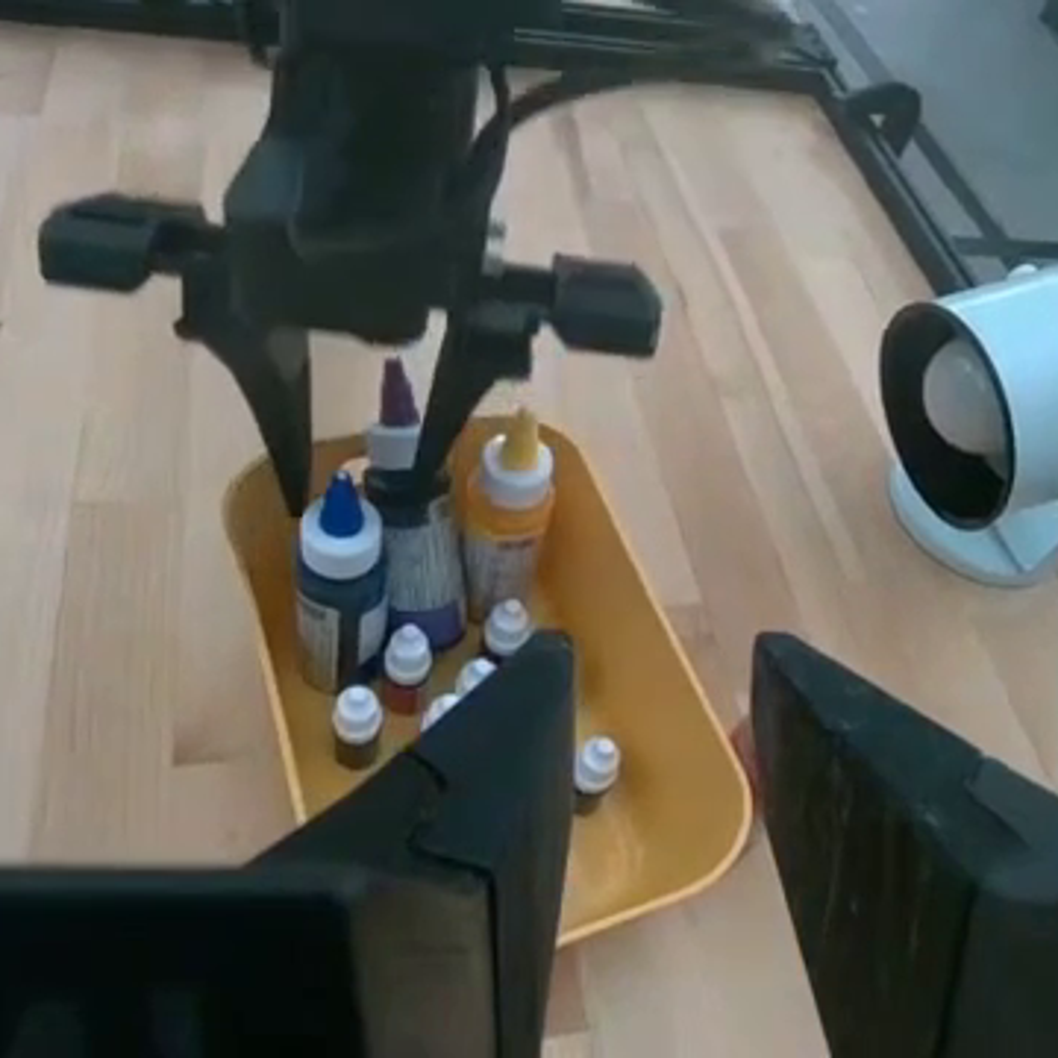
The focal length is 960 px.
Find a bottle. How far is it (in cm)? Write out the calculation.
Position in the image: (339, 527)
Edges: (298, 581), (383, 581)
Size in the image = 383 - 298 = 85 px
Actual size: about 3.0 cm
Distance = focal length * actual size / size in the image = 960 * 3.0 / 85 = 33.9 cm
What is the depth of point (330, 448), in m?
0.349
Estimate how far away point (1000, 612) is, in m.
0.493
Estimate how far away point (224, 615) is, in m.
0.406
